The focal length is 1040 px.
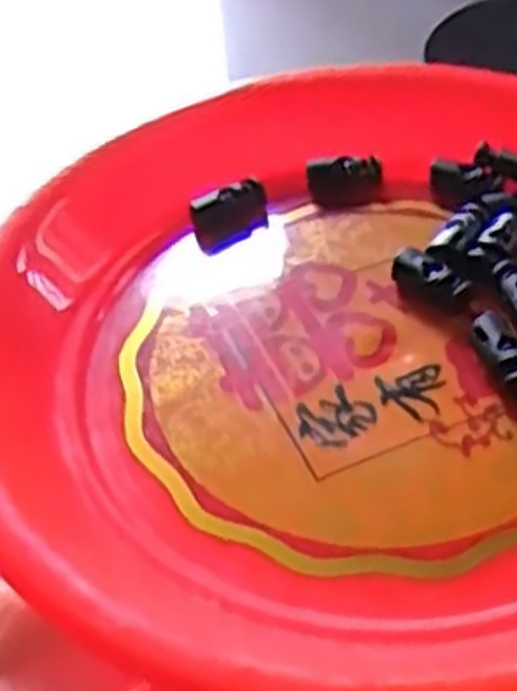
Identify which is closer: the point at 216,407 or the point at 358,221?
the point at 216,407

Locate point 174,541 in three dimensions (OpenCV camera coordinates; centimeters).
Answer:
(-2.3, 5.3, 28.0)

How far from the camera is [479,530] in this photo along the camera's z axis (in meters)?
0.276

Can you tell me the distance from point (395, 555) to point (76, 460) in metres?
0.095

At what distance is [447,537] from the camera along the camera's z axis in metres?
0.276

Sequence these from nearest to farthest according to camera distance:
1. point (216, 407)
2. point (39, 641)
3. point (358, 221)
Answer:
point (39, 641)
point (216, 407)
point (358, 221)

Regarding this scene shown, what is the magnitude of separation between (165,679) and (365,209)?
0.667 feet

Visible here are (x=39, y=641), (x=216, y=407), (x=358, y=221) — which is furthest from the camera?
(x=358, y=221)

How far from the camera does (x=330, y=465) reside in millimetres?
296

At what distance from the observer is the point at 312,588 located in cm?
26.8

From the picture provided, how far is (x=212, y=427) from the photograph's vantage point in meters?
0.309

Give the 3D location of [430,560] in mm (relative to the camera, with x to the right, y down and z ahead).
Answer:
(46, 58, 271)

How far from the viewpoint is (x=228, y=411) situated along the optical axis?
31.4 cm

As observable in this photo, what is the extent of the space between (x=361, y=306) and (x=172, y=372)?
6.5 cm

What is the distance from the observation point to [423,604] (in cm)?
26.2

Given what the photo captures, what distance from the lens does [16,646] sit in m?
0.262

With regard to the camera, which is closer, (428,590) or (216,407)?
(428,590)

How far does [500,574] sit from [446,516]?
0.023 metres

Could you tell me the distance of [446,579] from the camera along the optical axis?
267 millimetres

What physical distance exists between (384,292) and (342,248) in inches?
1.15

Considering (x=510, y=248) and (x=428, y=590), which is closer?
(x=428, y=590)

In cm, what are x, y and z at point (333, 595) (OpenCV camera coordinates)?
(2.0, 6.5, 26.6)

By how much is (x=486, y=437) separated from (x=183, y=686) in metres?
0.119
